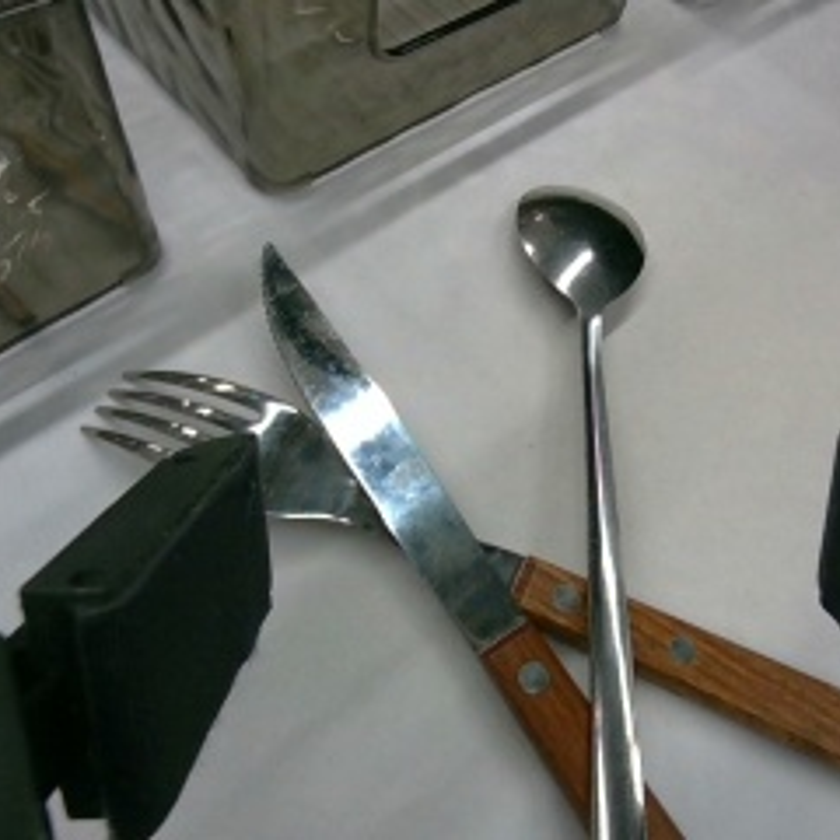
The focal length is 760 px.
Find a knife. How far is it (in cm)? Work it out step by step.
Pixel: (421, 516)
Edges: (263, 274), (590, 771)
Apparent span = √((590 − 263)² + (771 − 274)²) = 595 px
Physical span ≈ 13.1 cm
Depth = focal length × physical span ÷ apparent span = 760 × 13.1 ÷ 595 = 16.7 cm
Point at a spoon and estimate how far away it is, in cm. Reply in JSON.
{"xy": [575, 232], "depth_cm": 21.5}
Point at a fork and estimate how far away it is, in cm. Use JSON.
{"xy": [173, 411], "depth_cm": 16.8}
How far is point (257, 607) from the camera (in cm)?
9.1
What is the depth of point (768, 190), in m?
0.242
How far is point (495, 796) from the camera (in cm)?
15.2
